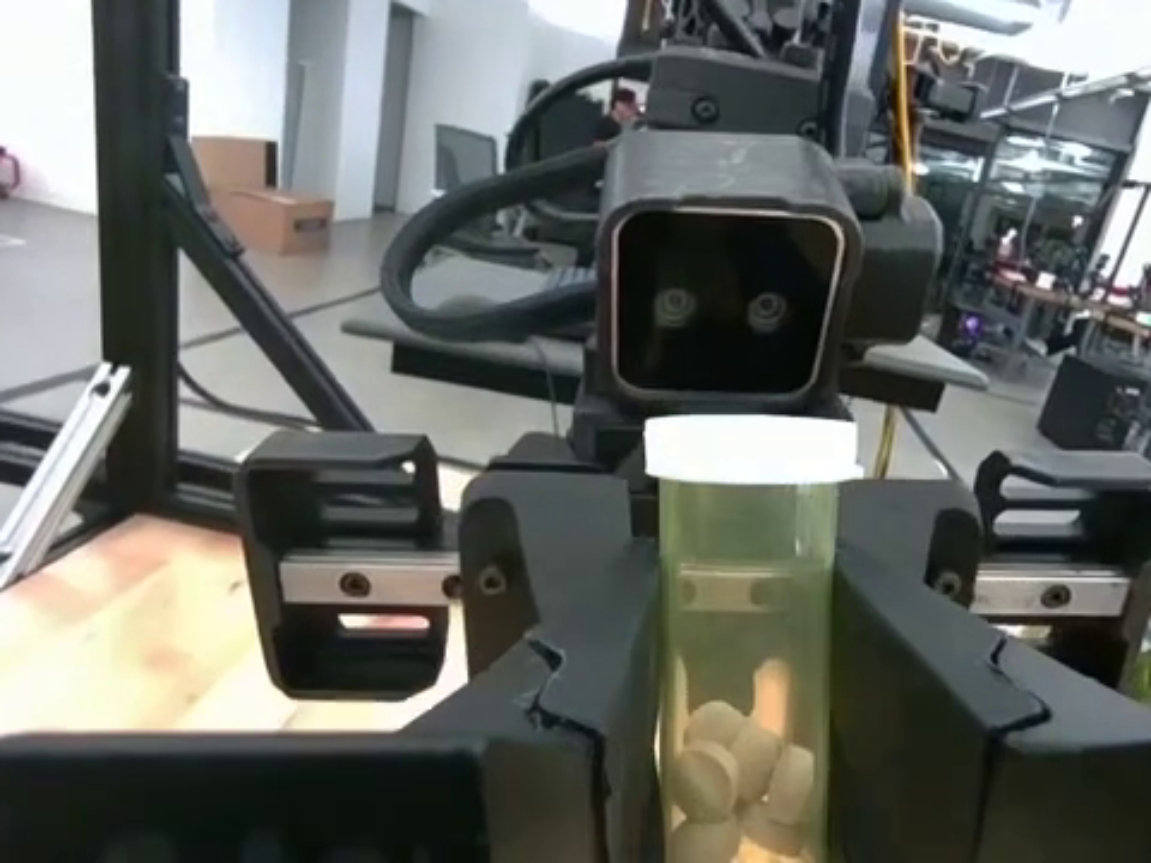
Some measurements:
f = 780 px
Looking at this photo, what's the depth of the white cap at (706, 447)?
Roughly 3 in.

